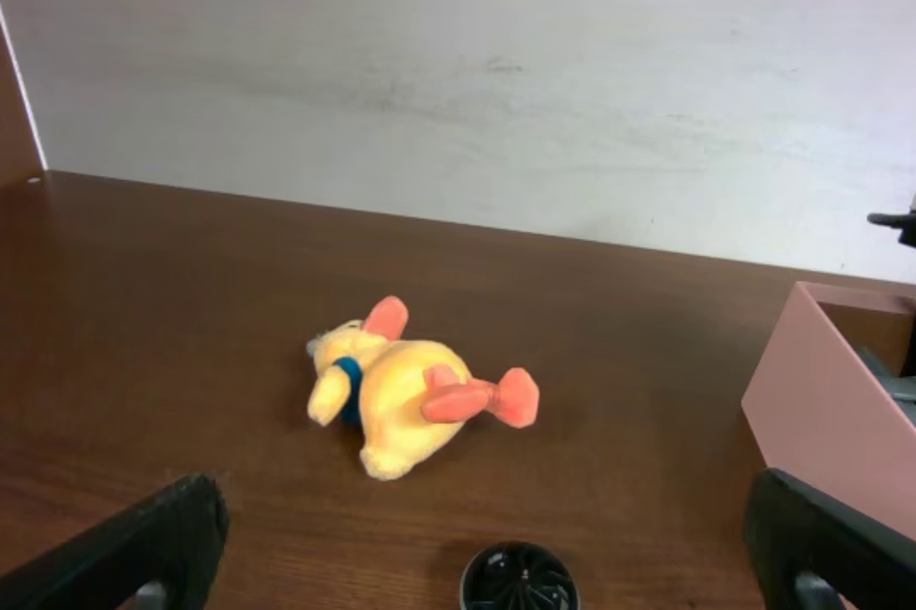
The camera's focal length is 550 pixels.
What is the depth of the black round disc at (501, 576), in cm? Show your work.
True span ~ 4.7 cm
Edges: (463, 576), (569, 576)
Span in pixels = 569 - 463 = 106 px
Distance from the camera = focal length * true span / span in pixels = 550 * 4.7 / 106 = 24.4 cm
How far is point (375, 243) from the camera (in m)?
0.561
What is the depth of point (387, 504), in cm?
29.4
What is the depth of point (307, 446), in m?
0.323
